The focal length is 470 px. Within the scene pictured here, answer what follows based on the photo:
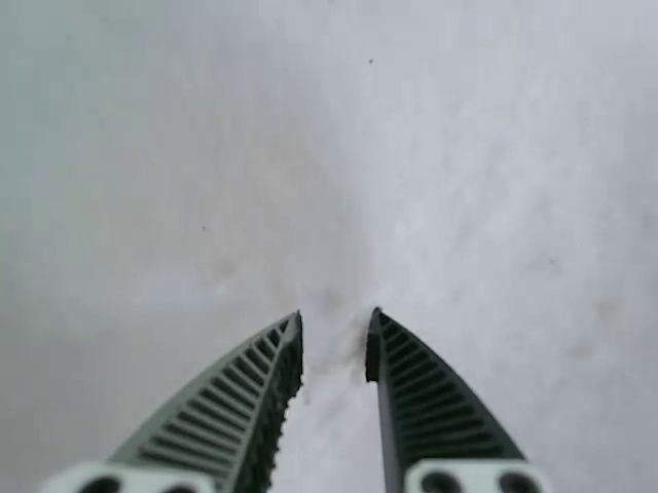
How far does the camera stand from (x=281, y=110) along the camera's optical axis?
0.117m

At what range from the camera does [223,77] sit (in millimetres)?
115

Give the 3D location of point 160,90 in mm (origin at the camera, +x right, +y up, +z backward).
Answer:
(-39, 37, -116)

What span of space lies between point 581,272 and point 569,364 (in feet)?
0.087

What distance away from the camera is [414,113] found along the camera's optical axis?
117mm

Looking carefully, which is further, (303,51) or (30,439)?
(30,439)

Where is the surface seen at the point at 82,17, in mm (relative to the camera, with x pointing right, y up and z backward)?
(-56, 53, -111)

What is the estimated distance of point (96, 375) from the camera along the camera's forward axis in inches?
5.26

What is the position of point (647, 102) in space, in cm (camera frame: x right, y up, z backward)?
(8.0, 3.4, -11.4)

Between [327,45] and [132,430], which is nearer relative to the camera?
[327,45]

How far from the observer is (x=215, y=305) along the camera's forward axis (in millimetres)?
128

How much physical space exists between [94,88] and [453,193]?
9.3 cm

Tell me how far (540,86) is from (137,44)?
0.098 meters

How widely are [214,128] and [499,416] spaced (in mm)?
112

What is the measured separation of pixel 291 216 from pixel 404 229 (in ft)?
0.098

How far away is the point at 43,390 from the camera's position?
135 mm

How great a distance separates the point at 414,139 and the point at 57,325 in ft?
0.357

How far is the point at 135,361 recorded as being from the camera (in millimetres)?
133

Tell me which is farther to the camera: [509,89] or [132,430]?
[132,430]

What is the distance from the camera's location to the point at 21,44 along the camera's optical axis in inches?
4.45

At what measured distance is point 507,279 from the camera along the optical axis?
12.5 cm
